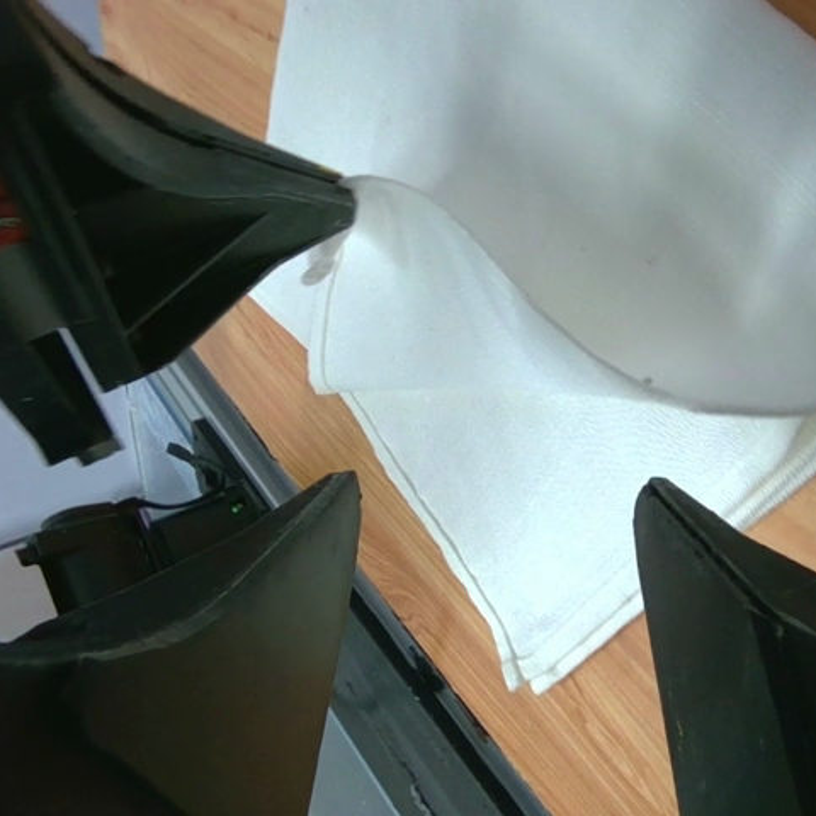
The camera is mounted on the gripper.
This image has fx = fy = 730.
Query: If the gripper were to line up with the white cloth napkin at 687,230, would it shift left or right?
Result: right
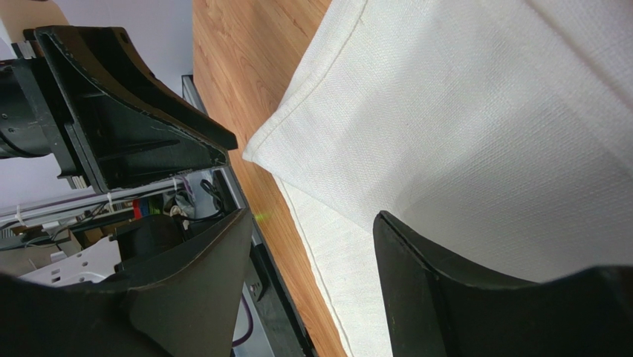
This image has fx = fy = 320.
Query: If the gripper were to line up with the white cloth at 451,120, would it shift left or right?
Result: right
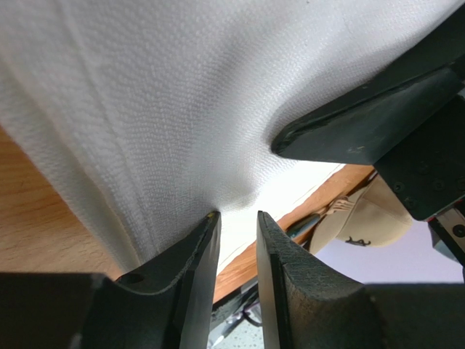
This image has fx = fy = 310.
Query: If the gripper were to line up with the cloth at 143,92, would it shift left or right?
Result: left
